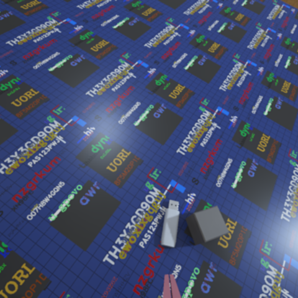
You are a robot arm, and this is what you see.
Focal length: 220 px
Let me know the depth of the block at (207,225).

9.5 inches

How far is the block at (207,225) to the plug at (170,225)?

1.7 inches

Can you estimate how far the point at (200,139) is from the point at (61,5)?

15.7 inches

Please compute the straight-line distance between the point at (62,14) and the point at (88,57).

5.2 inches

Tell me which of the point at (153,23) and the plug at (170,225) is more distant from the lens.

the point at (153,23)

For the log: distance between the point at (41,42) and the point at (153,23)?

9.2 inches

